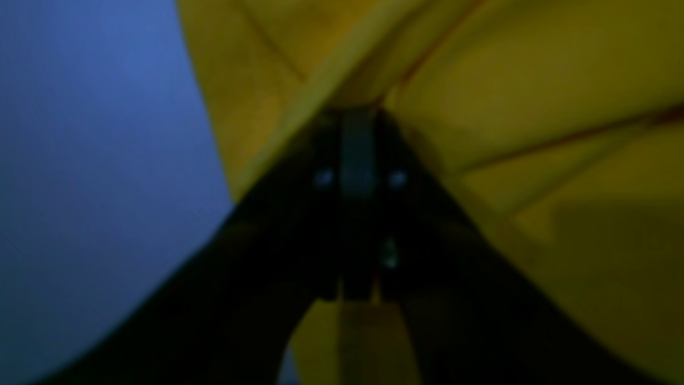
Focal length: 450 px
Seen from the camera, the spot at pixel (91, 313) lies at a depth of 18 cm.
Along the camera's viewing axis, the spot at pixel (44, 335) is 19 cm out.
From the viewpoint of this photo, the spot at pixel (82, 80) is 15 cm away.
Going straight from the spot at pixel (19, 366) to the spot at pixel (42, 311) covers 3 cm.
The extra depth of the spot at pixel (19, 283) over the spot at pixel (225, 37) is 6 cm.
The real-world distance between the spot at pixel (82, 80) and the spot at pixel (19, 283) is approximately 9 cm.
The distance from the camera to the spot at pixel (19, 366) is 20 cm.
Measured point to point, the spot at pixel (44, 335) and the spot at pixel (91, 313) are 3 cm apart.
